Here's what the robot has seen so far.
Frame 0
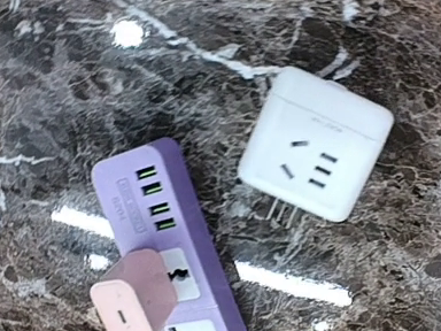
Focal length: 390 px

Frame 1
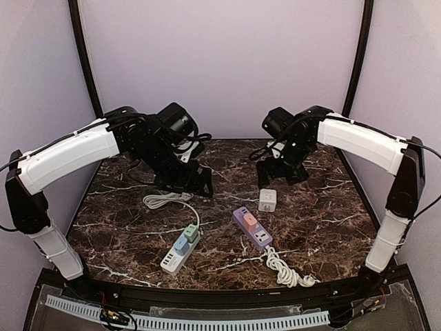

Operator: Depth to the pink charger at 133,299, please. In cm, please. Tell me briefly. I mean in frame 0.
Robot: Approximately 18.4 cm.
